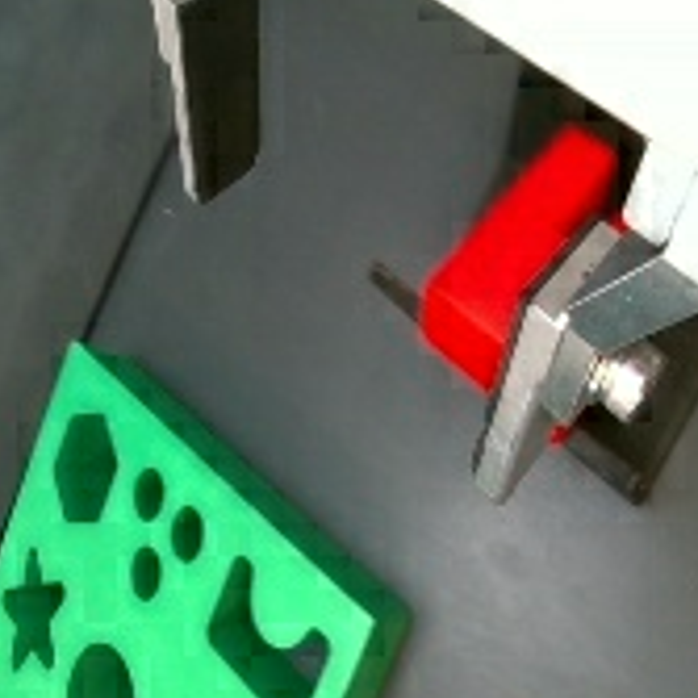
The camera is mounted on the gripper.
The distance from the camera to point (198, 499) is 33.0 cm.
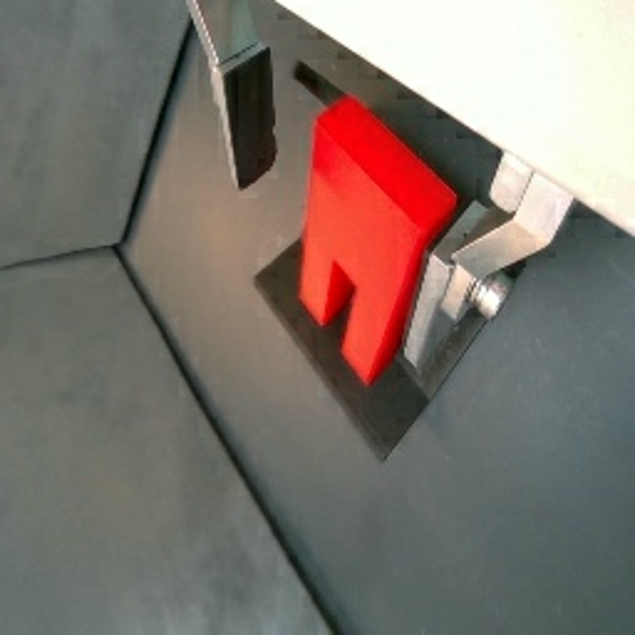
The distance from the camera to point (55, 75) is 32.6 cm.
